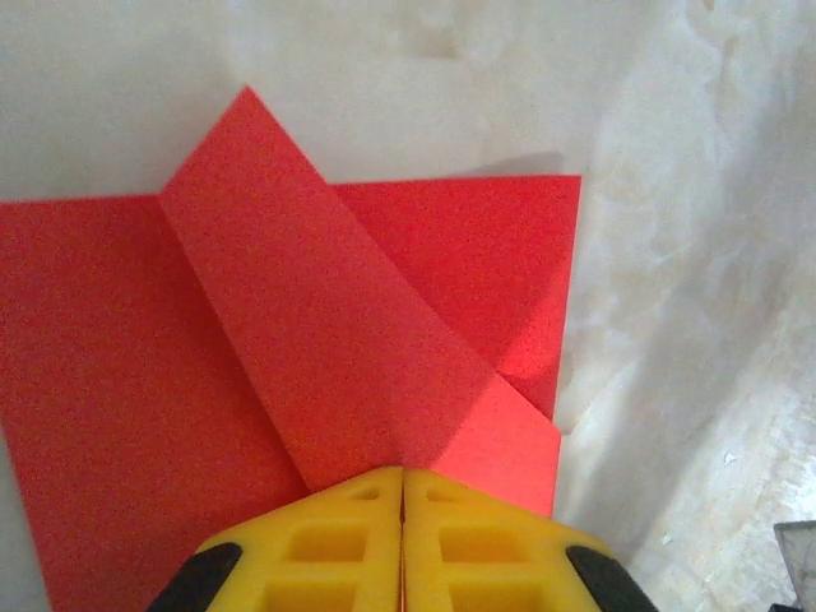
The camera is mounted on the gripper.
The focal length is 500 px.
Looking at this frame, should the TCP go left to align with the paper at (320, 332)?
yes

